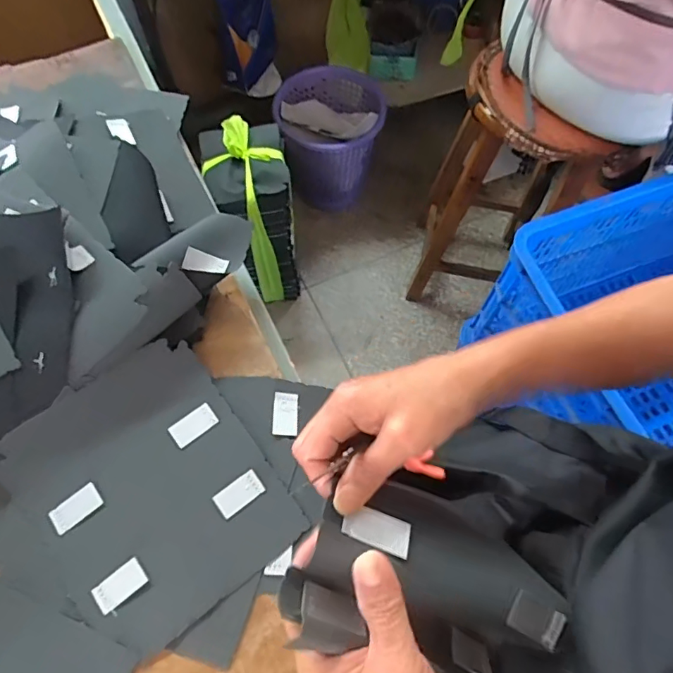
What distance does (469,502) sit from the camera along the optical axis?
0.424 meters

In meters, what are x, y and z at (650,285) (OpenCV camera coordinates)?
(0.208, -0.034, 0.329)

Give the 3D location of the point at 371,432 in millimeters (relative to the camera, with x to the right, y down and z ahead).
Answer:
(19, 53, 270)

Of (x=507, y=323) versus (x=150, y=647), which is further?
(x=507, y=323)

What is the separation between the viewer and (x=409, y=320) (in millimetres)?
1324

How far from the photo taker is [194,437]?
39.4 cm

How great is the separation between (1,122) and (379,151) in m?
1.236

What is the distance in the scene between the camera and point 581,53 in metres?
0.681

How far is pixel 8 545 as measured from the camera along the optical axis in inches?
14.09

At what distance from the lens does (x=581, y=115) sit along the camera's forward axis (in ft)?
2.454

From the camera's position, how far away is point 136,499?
369 millimetres

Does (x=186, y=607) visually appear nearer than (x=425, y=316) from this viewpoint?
Yes

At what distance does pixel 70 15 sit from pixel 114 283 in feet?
3.792

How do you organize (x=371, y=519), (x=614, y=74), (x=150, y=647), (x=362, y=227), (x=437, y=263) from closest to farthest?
(x=371, y=519) → (x=150, y=647) → (x=614, y=74) → (x=437, y=263) → (x=362, y=227)

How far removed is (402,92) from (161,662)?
1.457 meters

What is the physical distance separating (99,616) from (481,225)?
132.6cm

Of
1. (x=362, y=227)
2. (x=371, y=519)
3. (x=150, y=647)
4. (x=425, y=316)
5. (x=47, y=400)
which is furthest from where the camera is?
(x=362, y=227)

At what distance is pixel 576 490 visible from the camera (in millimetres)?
356

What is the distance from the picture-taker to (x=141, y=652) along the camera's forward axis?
332mm

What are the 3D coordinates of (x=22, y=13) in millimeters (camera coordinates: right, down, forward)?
(-738, -761, 1150)

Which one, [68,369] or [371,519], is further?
[68,369]

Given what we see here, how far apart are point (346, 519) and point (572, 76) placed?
0.734 m

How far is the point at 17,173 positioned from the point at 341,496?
40.1cm
